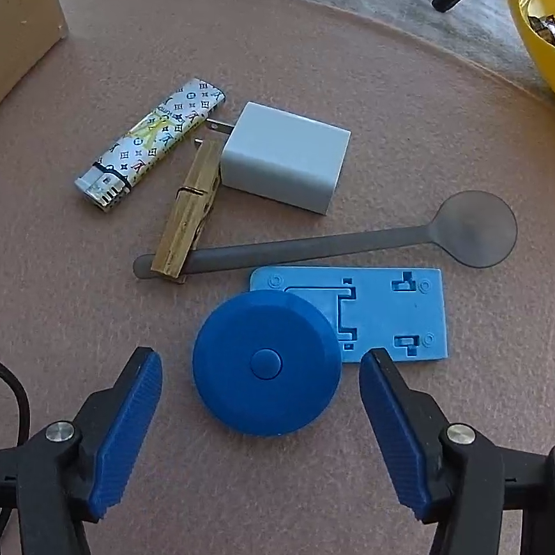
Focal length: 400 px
**Question:** Using column numbers that increase to the right, is the column of the patterned lighter the bigger number compared with the white charger?
A. yes
B. no
**Answer:** B.

**Question:** Is a rightward move in the image the correct choice for getting from the patterned lighter to the white charger?
A. yes
B. no
**Answer:** A.

